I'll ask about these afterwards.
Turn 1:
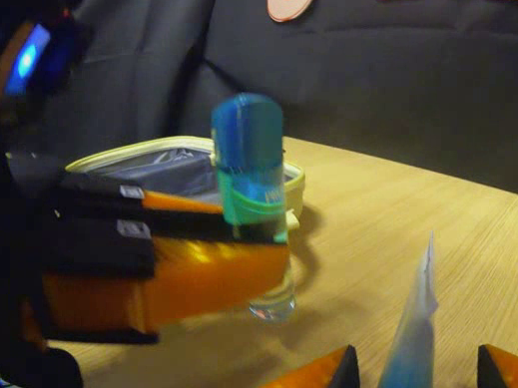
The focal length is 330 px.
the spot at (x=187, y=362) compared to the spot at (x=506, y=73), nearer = spot at (x=187, y=362)
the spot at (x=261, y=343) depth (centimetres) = 23.3
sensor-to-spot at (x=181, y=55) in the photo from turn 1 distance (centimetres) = 94.9
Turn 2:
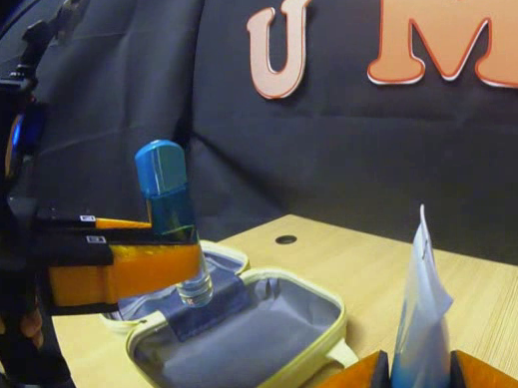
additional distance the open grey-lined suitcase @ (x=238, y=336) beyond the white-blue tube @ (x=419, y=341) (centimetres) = 33.2
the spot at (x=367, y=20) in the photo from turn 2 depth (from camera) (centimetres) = 48.9
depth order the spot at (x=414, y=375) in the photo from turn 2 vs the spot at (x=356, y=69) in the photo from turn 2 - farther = spot at (x=356, y=69) in the photo from turn 2
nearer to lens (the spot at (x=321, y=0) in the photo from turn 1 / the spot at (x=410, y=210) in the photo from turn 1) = spot at (x=410, y=210) in the photo from turn 1
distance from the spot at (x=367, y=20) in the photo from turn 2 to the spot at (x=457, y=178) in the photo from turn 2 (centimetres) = 37.2
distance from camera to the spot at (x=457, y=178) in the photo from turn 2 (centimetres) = 45.8
